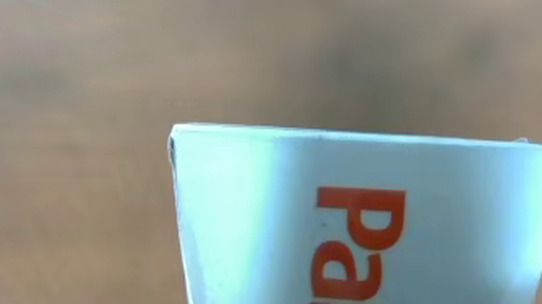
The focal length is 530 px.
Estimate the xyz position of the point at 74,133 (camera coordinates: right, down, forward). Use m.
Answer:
(-0.124, -0.011, 0.354)

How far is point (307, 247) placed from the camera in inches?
2.49

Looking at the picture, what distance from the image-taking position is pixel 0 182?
1.152 feet

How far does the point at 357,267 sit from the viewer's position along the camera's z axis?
62mm

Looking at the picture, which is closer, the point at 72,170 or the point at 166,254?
the point at 166,254

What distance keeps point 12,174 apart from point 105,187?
6.5 cm

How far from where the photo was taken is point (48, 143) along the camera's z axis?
0.355m

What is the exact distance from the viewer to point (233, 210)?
6.6 centimetres

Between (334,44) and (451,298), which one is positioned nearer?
(451,298)

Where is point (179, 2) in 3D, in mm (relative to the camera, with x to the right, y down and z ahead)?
(-61, -102, 379)

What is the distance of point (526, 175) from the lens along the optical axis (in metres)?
0.061

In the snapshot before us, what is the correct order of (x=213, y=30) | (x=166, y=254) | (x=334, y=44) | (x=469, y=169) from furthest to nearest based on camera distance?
1. (x=213, y=30)
2. (x=334, y=44)
3. (x=166, y=254)
4. (x=469, y=169)

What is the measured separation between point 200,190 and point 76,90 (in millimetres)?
325

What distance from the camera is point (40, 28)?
0.394 m

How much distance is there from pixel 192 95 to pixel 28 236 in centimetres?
12.9

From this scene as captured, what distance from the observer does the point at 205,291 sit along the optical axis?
0.226 ft

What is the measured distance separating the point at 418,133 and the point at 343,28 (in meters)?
0.088

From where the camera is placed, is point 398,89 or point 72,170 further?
point 72,170

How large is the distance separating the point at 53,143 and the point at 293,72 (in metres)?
0.159

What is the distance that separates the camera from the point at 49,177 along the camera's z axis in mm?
345

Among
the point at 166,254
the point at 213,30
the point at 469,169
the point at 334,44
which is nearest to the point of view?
the point at 469,169

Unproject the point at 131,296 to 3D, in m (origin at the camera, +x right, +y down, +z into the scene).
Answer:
(-0.077, 0.082, 0.303)
